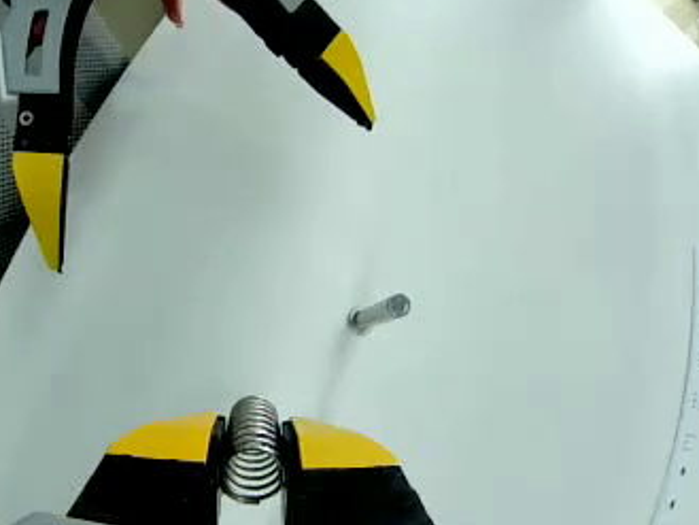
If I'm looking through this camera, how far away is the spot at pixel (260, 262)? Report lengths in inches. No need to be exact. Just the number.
10
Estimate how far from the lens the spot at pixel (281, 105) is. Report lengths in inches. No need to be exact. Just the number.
11
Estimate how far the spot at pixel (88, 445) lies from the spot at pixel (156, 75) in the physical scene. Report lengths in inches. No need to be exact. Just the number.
10
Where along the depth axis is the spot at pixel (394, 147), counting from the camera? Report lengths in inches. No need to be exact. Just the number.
12
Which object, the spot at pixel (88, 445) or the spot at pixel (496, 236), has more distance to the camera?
spot at pixel (496, 236)
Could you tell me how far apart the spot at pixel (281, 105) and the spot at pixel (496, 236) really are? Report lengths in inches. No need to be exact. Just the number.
7
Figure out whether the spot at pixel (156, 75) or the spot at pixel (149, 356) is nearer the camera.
spot at pixel (149, 356)
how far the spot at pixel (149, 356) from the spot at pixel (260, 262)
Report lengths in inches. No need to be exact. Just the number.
3
